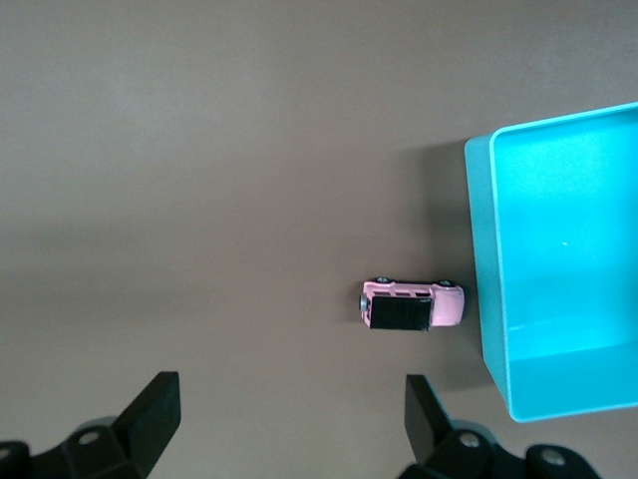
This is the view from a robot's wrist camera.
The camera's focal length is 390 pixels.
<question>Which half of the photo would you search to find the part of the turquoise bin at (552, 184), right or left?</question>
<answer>right</answer>
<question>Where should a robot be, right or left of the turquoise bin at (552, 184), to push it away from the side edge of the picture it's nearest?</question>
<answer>right</answer>
